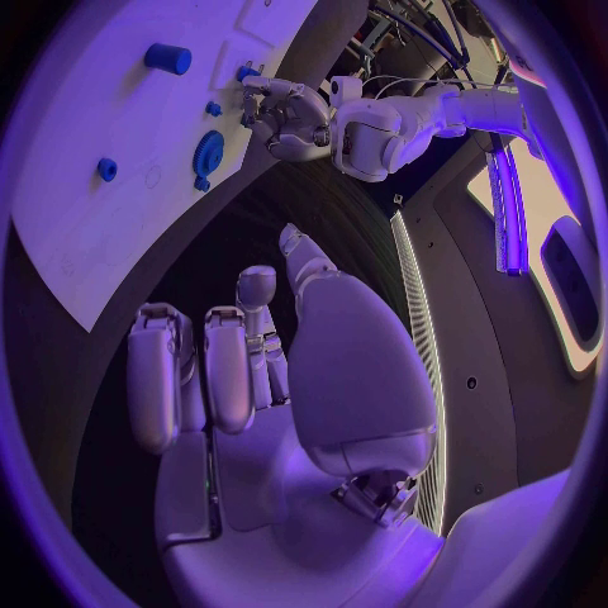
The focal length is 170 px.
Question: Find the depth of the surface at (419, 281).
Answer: 177.1 cm.

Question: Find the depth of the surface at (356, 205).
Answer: 190.6 cm.

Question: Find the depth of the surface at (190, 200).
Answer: 23.8 cm.

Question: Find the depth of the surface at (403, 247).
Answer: 230.3 cm.

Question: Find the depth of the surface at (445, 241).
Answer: 161.7 cm.

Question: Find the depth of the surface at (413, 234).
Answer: 222.8 cm.

